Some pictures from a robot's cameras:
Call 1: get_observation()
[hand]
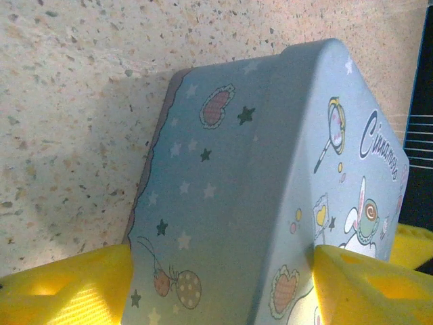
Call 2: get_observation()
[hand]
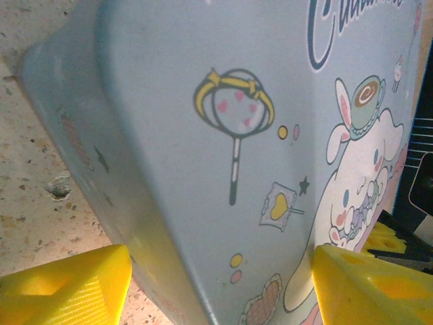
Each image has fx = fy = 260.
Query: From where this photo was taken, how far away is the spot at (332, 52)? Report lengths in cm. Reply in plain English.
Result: The depth is 7.1 centimetres.
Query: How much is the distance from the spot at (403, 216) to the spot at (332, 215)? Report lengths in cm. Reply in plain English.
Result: The distance is about 65.1 centimetres.
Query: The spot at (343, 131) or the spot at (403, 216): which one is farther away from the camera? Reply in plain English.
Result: The spot at (403, 216) is more distant.
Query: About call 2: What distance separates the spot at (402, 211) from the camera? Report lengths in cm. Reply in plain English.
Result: 60.5 centimetres from the camera.
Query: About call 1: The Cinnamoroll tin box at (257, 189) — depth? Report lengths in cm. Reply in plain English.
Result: Around 7.5 centimetres.
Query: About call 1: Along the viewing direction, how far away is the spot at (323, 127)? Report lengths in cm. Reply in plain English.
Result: Close to 7.8 centimetres.
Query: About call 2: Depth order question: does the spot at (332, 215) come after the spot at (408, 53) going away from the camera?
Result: no
